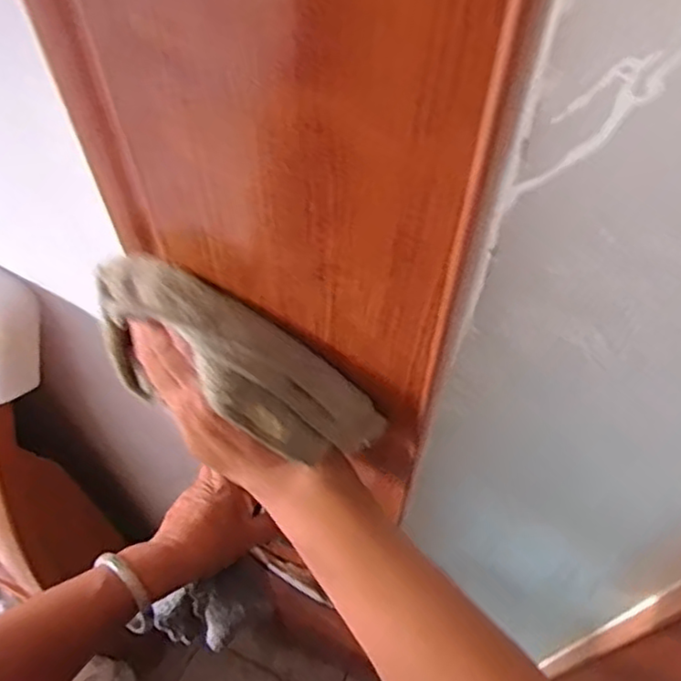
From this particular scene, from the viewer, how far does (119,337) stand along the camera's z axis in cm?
42.3

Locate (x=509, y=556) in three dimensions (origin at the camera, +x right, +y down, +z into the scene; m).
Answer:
(0.136, 0.173, 0.546)

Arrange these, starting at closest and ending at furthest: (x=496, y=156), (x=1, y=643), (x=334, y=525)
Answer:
(x=496, y=156) → (x=334, y=525) → (x=1, y=643)

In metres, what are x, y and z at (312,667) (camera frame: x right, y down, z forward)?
(-0.058, 0.678, 1.410)

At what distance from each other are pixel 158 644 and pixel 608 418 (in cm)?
131.7

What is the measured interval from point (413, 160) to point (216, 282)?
15.6 cm

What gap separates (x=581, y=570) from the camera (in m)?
0.515

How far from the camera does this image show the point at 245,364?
0.368m

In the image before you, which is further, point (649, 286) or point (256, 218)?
point (256, 218)

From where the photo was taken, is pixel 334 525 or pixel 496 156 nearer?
pixel 496 156

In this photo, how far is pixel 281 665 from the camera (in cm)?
140.0

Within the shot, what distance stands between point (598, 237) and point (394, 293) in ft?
0.303

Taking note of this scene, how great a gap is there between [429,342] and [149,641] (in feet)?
4.281

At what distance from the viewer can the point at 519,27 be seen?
191 millimetres

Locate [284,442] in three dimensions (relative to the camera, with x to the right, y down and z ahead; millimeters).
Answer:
(-32, 57, 382)

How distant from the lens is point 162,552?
54.7cm

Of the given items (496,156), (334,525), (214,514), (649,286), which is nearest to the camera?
(496,156)

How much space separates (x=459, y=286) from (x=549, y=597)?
41.1 cm

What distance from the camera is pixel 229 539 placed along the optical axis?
0.582 metres

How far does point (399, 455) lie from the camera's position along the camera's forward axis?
0.443 m

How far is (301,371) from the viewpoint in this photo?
37.8 centimetres

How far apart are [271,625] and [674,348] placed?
1283 mm
